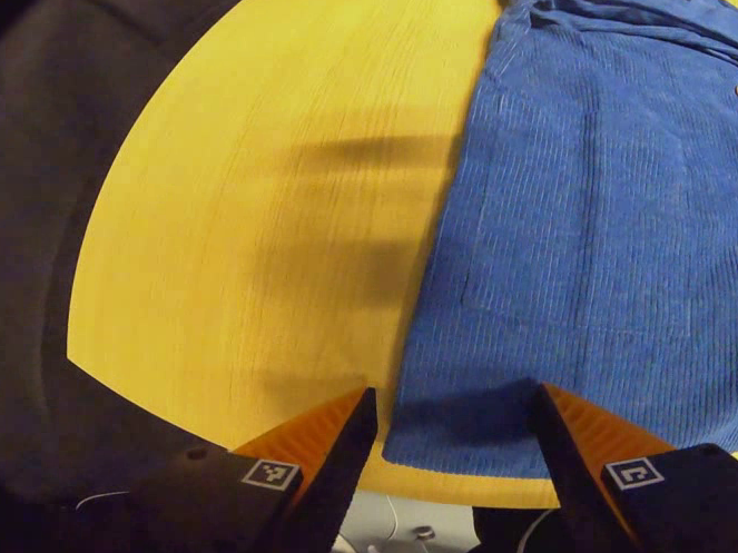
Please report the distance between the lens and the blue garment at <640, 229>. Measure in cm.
Approx. 14.0cm.
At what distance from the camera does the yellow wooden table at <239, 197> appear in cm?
Approx. 23.1cm.
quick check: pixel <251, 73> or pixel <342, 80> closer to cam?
Pixel <342, 80>.
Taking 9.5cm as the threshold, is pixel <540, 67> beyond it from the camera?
Yes.
